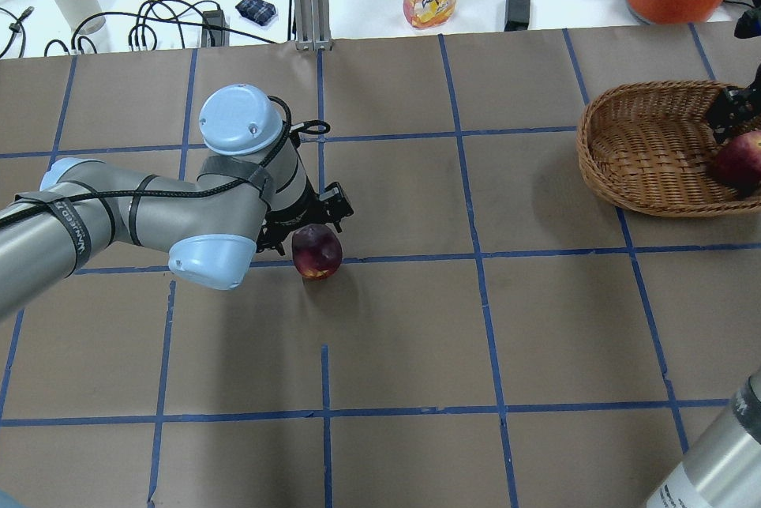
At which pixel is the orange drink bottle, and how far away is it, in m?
(423, 8), 1.142 m
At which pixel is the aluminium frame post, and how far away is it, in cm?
(312, 20), 100.1 cm
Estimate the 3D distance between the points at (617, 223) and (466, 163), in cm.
25.8
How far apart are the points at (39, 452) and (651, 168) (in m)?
1.04
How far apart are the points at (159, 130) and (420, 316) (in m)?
0.58
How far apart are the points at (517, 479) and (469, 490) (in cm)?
6.6
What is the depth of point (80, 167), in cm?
54.6
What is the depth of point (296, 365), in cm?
81.7
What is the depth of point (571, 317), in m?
0.83
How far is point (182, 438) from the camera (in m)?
0.78
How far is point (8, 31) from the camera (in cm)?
124.4
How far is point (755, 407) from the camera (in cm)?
36.6
